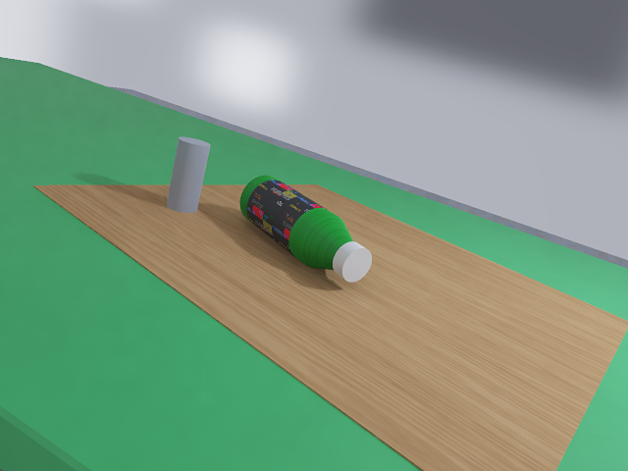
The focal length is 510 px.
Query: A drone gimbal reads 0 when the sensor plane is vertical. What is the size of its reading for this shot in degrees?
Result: 17
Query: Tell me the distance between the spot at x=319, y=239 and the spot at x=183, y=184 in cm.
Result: 15
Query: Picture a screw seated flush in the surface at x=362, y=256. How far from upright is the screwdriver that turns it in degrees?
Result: 90
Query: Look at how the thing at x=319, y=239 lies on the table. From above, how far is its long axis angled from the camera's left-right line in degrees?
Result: 54
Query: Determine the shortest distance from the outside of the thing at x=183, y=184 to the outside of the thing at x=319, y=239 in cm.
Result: 4
